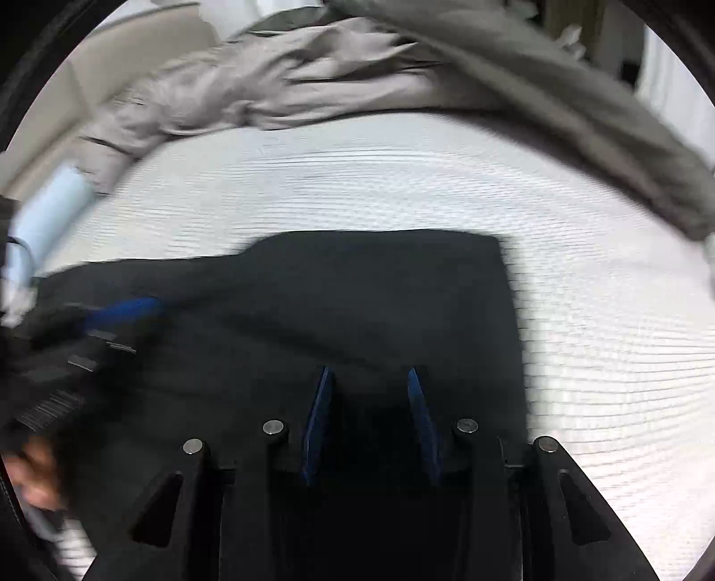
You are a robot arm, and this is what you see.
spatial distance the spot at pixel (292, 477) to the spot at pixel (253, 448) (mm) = 14
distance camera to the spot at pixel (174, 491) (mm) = 49
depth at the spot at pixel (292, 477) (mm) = 63
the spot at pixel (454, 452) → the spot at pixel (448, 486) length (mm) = 11
